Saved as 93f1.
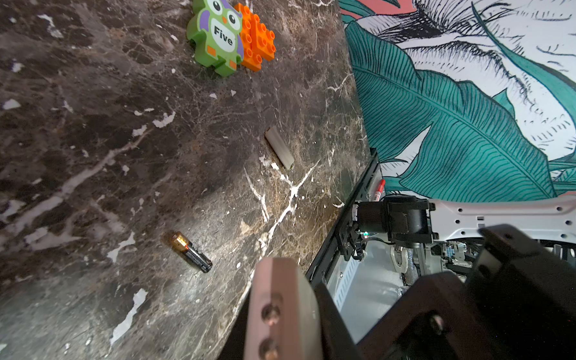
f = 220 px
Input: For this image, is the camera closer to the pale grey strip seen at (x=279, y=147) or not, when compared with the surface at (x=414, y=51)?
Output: Yes.
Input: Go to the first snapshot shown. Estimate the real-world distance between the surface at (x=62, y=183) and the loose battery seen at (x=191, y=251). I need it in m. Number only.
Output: 0.092
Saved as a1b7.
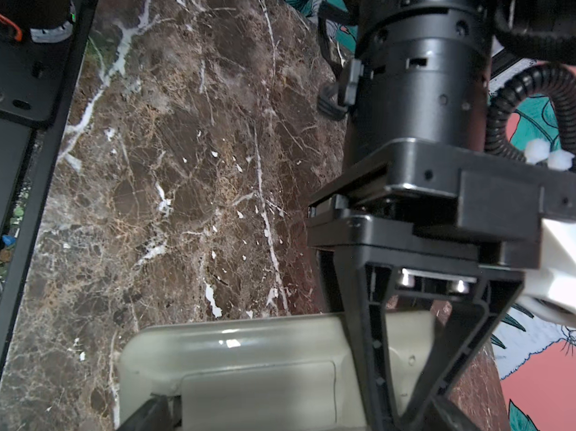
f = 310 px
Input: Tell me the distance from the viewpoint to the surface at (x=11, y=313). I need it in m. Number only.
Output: 0.207
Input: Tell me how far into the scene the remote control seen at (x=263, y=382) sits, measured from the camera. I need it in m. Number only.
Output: 0.107
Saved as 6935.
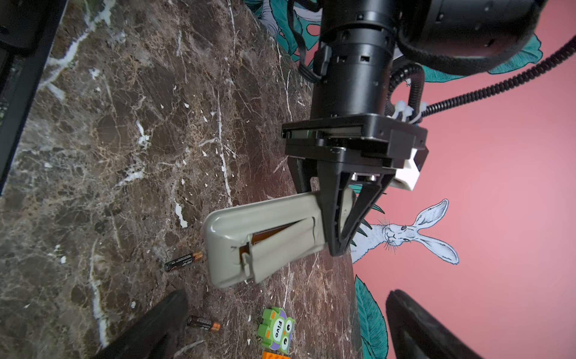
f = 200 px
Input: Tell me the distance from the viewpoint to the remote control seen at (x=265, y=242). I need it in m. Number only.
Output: 0.130
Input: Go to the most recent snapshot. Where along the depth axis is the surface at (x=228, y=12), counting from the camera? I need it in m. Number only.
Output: 0.416
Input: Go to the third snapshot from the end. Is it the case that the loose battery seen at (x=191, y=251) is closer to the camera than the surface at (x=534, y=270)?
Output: No.
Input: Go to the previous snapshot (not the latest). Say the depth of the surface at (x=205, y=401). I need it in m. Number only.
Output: 0.102
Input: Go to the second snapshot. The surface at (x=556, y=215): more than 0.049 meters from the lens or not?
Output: Yes.
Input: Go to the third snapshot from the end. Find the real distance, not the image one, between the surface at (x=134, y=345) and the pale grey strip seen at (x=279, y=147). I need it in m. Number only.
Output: 0.222
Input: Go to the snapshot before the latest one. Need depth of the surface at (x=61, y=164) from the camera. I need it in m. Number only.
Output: 0.258
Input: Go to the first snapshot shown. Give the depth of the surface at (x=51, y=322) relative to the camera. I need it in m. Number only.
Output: 0.124
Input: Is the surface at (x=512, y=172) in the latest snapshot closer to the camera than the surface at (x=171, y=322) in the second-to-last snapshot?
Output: No.
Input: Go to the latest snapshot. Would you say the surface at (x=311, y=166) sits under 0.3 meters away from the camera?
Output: Yes.
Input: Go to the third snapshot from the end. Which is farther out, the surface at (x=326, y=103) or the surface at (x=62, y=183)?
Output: surface at (x=326, y=103)
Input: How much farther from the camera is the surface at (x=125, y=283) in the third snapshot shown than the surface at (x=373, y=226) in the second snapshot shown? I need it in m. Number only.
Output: 0.105
